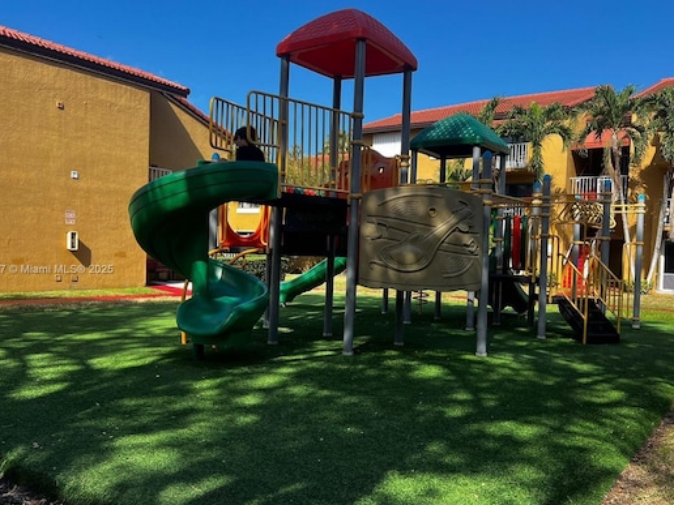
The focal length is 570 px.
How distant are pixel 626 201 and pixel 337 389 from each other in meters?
23.1

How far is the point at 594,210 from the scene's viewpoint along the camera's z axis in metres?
12.7

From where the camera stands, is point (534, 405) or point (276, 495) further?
point (534, 405)

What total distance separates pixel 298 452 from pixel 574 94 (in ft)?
107

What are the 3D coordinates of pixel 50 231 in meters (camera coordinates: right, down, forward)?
(-8.94, -0.64, 18.16)

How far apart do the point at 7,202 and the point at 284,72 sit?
39.1 feet

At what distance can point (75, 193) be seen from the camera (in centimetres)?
1879

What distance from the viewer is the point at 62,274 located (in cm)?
1844

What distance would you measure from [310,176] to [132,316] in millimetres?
6377

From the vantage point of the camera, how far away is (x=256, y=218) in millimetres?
28262

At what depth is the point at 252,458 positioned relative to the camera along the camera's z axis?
4.07 metres

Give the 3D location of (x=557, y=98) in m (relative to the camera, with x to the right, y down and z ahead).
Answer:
(12.49, -8.74, 31.78)

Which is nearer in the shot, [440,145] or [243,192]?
[243,192]

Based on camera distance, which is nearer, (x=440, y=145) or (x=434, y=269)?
(x=434, y=269)

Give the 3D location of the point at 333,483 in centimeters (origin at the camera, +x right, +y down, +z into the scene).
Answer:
(-2, 151, 366)

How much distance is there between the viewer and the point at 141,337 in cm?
953

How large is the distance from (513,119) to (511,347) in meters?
19.1

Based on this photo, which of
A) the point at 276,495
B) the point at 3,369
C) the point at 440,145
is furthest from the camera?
the point at 440,145

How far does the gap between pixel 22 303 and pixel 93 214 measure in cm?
569

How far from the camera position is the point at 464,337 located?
1012cm

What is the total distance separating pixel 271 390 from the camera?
19.9 feet

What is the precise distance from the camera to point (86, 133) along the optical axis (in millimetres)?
19102

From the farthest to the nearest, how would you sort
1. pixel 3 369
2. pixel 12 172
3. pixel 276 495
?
1. pixel 12 172
2. pixel 3 369
3. pixel 276 495
